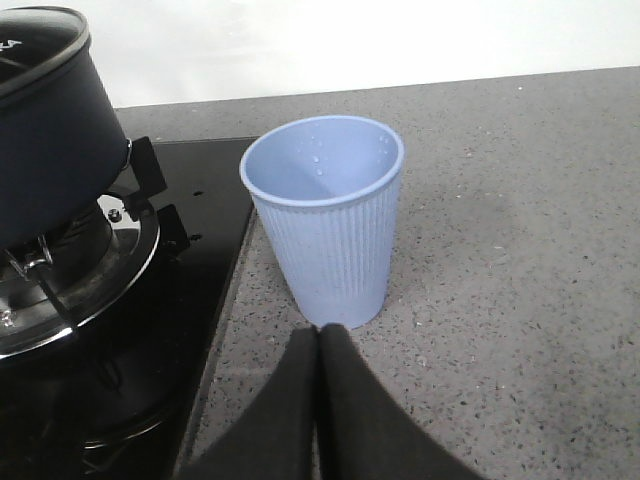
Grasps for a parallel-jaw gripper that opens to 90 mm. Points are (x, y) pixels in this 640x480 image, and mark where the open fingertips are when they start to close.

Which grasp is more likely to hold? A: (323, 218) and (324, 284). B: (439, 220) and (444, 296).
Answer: A

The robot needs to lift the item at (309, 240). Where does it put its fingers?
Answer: [[240, 224], [413, 208]]

